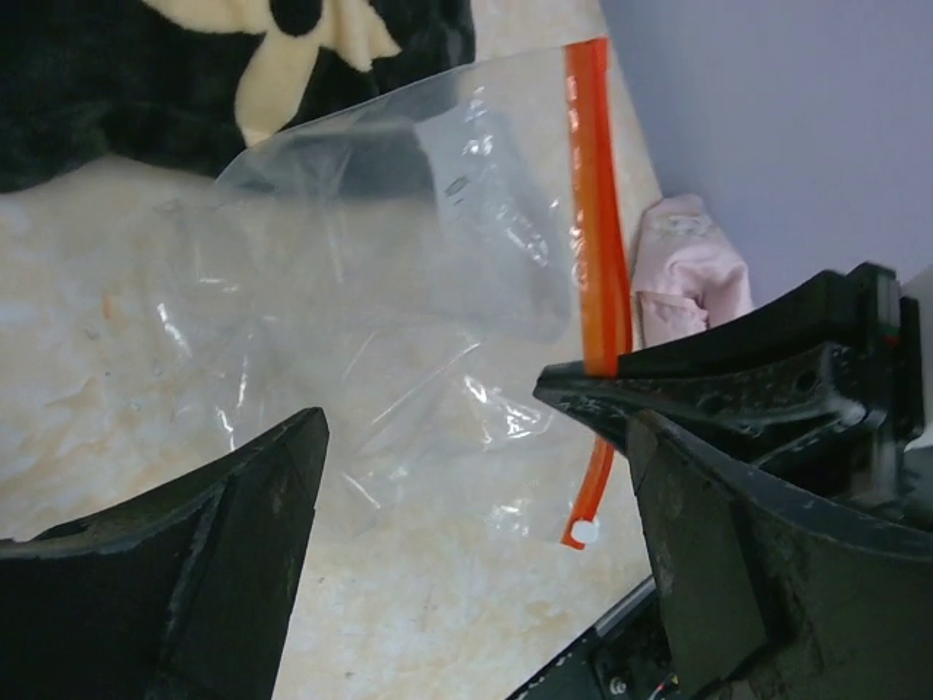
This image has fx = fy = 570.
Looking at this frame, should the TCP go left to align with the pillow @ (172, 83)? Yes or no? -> yes
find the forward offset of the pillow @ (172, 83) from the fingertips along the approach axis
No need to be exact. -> 8 inches
